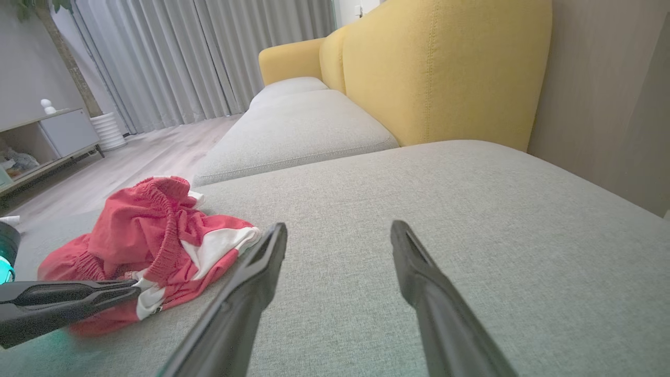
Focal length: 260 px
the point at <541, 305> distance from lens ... 185 millimeters
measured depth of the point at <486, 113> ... 595 millimeters
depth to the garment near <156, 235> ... 221 millimeters
